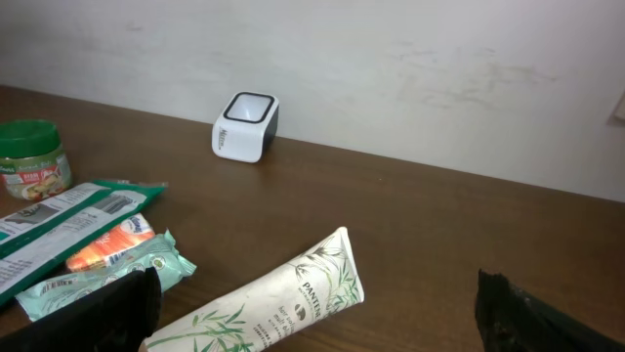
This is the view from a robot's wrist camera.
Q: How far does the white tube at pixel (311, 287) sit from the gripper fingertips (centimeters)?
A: approx. 17.5cm
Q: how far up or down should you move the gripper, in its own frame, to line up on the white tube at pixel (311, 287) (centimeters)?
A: 12.1cm down
